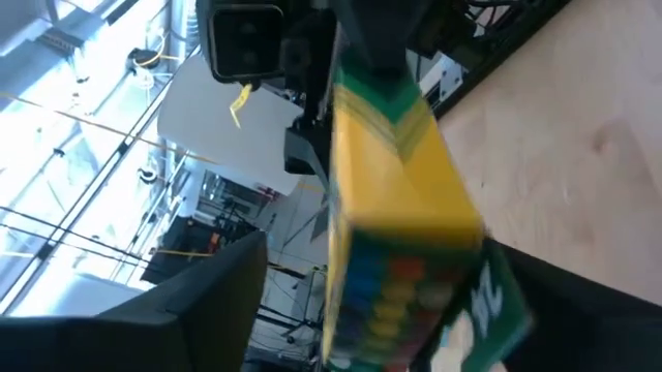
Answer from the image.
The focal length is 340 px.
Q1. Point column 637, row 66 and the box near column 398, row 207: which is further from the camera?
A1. point column 637, row 66

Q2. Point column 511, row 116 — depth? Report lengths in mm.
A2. about 417 mm

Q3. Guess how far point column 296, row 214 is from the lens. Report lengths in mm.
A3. about 3790 mm

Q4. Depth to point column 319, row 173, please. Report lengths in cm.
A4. about 20 cm

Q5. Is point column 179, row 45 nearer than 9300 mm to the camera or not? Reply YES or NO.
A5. YES

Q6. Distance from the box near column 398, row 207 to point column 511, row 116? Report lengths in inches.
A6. about 16 in

